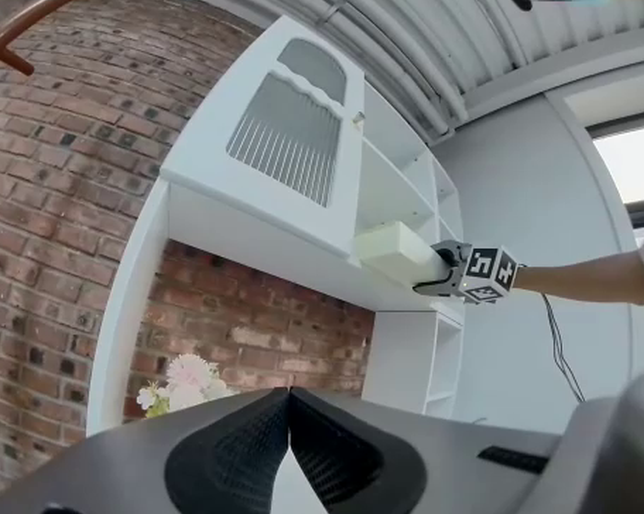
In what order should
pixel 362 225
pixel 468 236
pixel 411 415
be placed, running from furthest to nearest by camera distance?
1. pixel 468 236
2. pixel 362 225
3. pixel 411 415

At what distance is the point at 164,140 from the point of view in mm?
466

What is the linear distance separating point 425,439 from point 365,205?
2.354 feet

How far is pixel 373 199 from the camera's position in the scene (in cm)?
68.7

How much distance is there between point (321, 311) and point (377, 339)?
0.716 feet

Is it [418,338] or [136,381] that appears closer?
[136,381]

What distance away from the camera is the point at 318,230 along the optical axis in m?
0.317

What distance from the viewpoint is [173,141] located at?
482mm

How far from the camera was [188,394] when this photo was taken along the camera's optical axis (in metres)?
0.196

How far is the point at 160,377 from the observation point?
0.360 m

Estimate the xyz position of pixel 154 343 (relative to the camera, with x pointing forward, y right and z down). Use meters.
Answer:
(0.371, -0.380, 0.196)

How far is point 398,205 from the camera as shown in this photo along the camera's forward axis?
0.689m

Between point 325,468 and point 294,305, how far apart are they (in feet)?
1.905

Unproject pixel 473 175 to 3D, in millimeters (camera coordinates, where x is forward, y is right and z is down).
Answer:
(1219, 964, -521)

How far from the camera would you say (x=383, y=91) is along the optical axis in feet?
3.707

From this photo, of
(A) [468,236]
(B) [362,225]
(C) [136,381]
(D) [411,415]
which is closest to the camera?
(D) [411,415]

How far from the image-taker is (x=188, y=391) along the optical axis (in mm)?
199

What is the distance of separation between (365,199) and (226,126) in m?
0.510

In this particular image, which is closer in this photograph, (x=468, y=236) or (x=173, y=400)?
(x=173, y=400)

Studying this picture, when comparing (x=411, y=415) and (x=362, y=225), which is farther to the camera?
(x=362, y=225)

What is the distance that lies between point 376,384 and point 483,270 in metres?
0.512

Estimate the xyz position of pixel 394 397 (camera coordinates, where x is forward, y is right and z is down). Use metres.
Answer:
(0.563, 0.234, 0.417)

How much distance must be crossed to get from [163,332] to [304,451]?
479 mm
